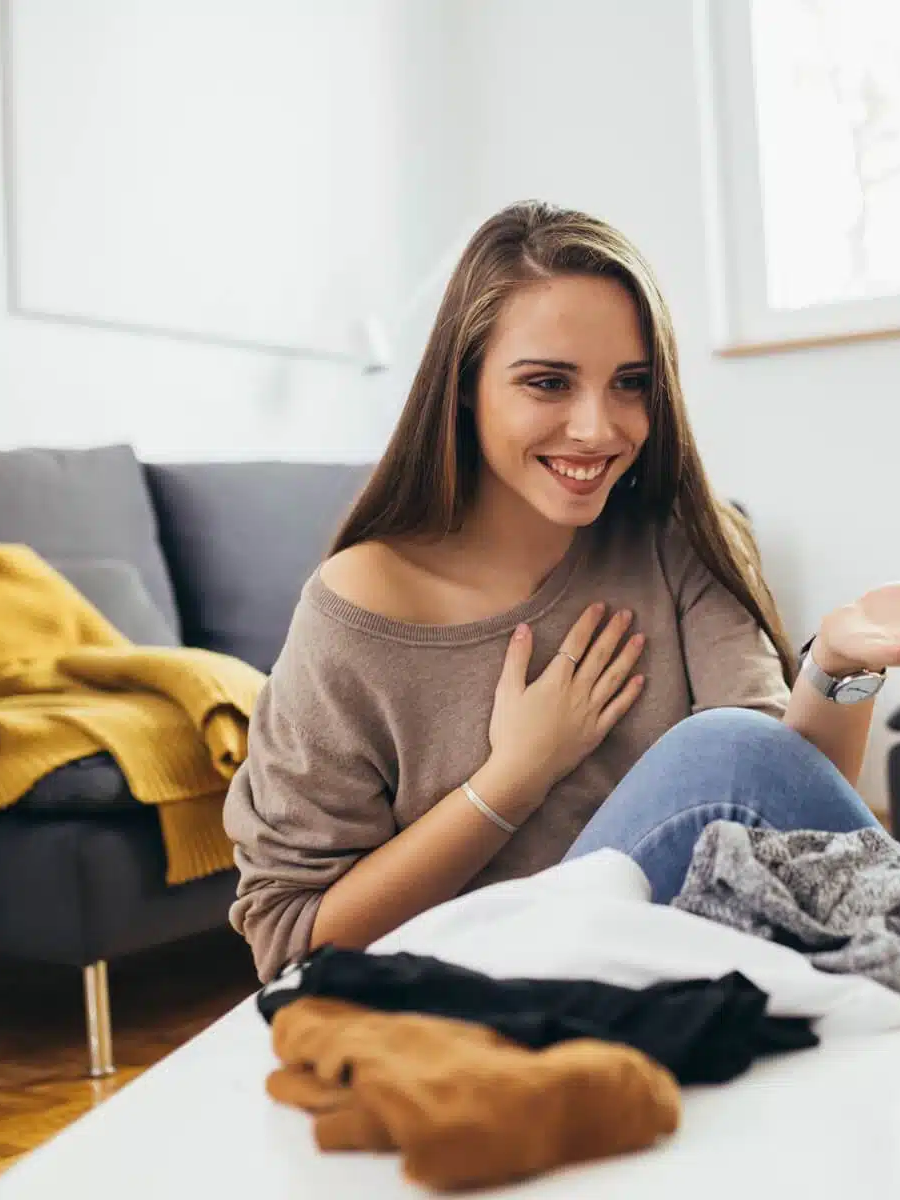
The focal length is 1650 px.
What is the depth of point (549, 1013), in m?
0.721
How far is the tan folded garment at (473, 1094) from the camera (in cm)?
62.0
